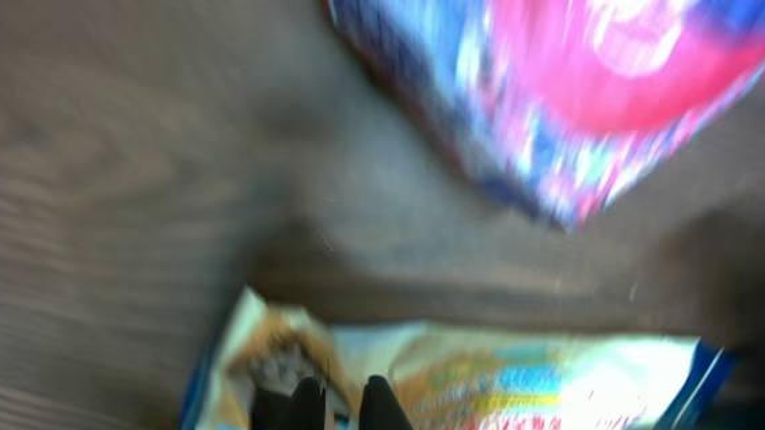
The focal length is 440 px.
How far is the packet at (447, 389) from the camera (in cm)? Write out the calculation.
True span ≈ 23.6 cm
Endpoints: (190, 389), (718, 389)
Span in the image = 718 − 190 = 528 px
Depth = focal length × true span / span in the image = 440 × 23.6 / 528 = 19.7 cm
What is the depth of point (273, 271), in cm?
19.2
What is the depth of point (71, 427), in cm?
21.0
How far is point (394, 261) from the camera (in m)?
0.190
